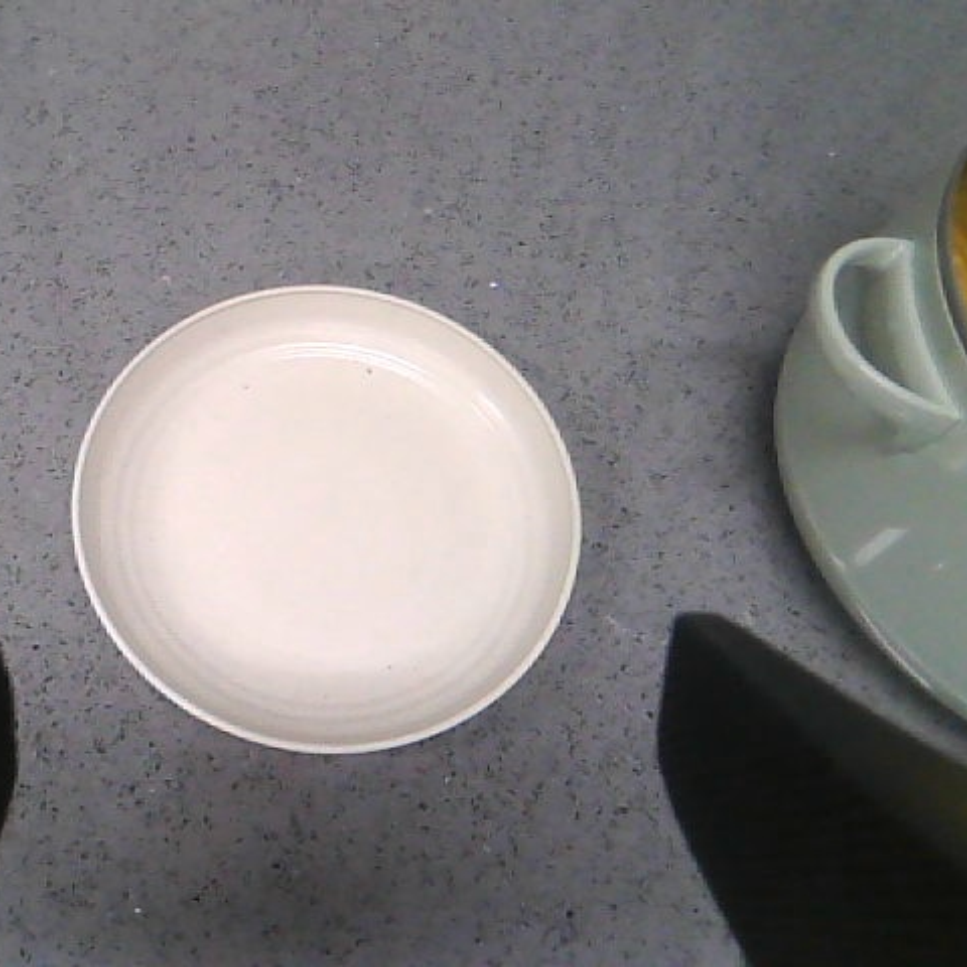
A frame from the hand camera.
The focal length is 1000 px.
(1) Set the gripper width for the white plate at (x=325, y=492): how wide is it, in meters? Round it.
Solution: 0.19 meters
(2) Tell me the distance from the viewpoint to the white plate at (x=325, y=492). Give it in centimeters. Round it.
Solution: 41 centimeters
